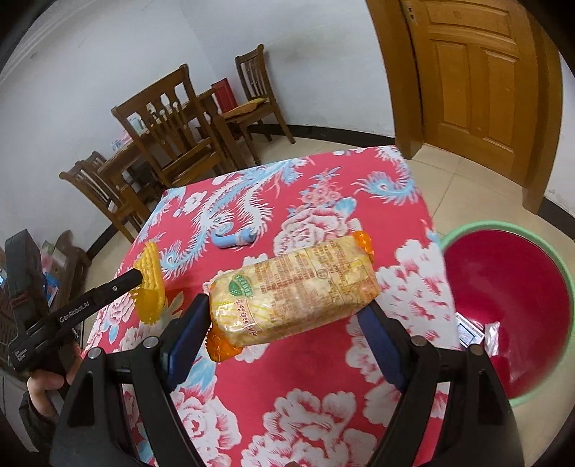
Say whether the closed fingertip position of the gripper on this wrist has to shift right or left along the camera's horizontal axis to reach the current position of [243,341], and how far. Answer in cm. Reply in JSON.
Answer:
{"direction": "left", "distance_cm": 2.2}

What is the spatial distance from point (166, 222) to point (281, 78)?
1.61 metres

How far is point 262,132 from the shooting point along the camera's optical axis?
2.15 metres

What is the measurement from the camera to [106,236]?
2051mm

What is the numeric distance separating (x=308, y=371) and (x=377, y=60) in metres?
1.36

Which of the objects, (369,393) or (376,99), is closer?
(369,393)

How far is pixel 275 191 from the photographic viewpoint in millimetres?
365

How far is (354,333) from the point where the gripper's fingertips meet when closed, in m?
0.09

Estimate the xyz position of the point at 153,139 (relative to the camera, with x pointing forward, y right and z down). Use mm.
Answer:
(887, -665, -495)

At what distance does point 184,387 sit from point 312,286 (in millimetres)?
204

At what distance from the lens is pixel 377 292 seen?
0.343 feet

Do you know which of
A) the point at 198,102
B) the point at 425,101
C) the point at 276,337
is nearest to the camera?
the point at 276,337

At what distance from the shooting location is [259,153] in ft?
6.24

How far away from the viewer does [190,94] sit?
2.796 ft

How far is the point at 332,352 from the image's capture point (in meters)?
0.17

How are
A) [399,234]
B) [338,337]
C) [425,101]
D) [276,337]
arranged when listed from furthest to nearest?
[425,101] > [399,234] > [338,337] > [276,337]

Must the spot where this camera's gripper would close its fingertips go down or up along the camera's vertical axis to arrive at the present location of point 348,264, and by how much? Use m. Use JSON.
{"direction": "up", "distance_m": 0.023}

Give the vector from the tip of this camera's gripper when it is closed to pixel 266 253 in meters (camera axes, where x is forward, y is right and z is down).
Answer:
(0.148, -0.026, -0.018)

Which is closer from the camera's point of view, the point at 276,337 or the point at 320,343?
the point at 276,337

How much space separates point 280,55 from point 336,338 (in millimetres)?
1806

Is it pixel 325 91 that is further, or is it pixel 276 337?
pixel 325 91

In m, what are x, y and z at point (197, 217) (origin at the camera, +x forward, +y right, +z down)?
(0.396, -0.168, -0.040)

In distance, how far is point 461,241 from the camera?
0.23 m

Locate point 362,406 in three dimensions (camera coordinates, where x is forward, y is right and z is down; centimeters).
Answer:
(13.0, 6.1, 13.5)

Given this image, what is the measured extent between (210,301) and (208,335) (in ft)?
0.06

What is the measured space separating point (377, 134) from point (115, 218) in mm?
1870

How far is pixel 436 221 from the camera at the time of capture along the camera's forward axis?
2.751ft
